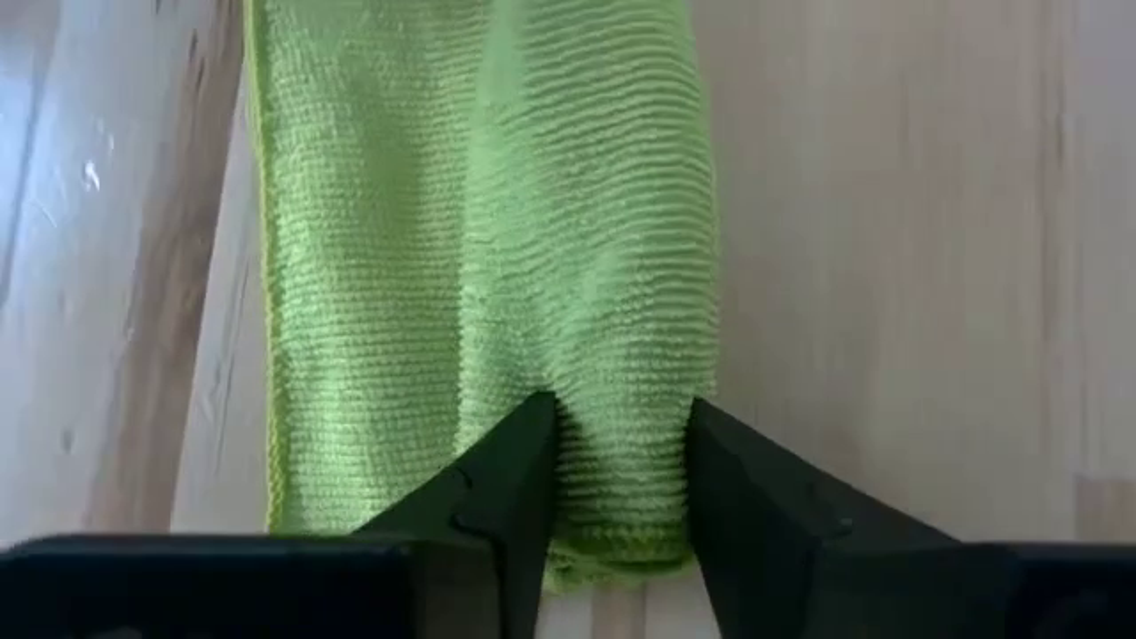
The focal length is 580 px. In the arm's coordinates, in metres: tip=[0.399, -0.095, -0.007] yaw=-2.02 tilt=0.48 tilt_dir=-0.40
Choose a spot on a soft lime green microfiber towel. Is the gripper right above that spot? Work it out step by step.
Soft lime green microfiber towel: pixel (487, 180)
Spot straight below the gripper: (626, 424)
Gap right in the picture ≈ -0.026 m
Gap up in the picture ≈ 0.047 m
Picture right, in the arm's axes = (cos(yaw), sin(yaw)) = (cos(-2.02), sin(-2.02)) = (-0.434, -0.901)
Picture up, in the arm's axes = (-sin(yaw), cos(yaw)) = (0.901, -0.434)
Move = gap right · picture right + gap up · picture up = -0.026 · (-0.434, -0.901) + 0.047 · (0.901, -0.434) = (0.054, 0.003) m
New position = tip + move = (0.399, -0.095) + (0.054, 0.003) = (0.453, -0.092) m
Length of the move = √(0.054² + 0.003²) = 0.054 m
Lined up (within 0.02 m)? 0.054 ≥ 0.02, so no
